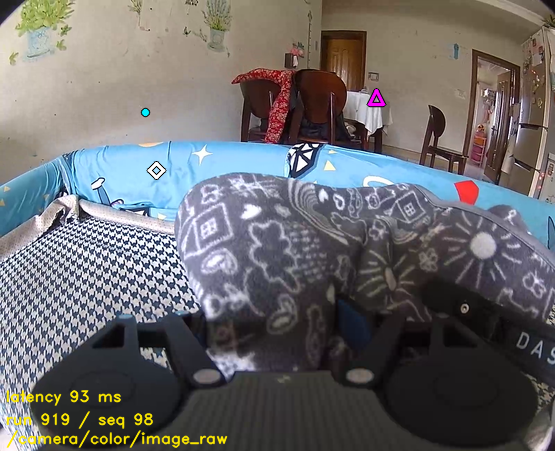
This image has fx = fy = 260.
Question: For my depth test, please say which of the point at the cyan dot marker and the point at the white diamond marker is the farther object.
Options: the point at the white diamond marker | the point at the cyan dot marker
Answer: the point at the cyan dot marker

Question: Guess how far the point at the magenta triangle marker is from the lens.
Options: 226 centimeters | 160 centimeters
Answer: 160 centimeters

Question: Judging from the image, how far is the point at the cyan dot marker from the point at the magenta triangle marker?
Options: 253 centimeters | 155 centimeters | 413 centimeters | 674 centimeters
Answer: 155 centimeters

